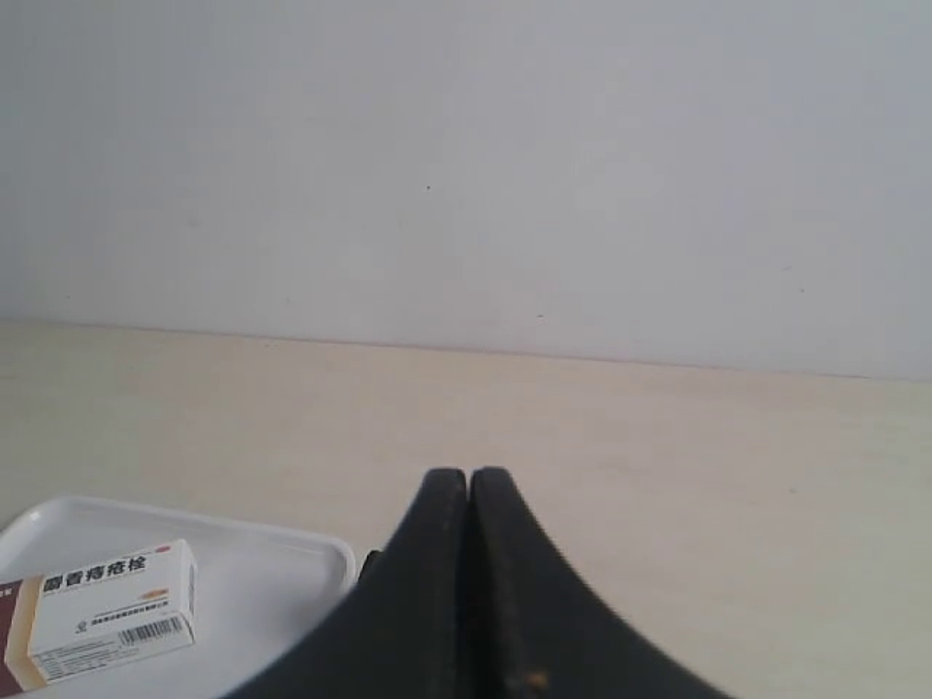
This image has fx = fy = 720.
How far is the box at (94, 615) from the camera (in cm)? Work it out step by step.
True size ≈ 6.2 cm
Endpoints: (82, 567), (107, 665)
Apparent size = √((107 − 82)² + (665 − 567)²) = 101 px
Distance = focal length × true size / apparent size = 720 × 6.2 / 101 = 44.2 cm
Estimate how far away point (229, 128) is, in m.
0.60
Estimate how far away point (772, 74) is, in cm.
47.4
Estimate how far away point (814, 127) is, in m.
0.49
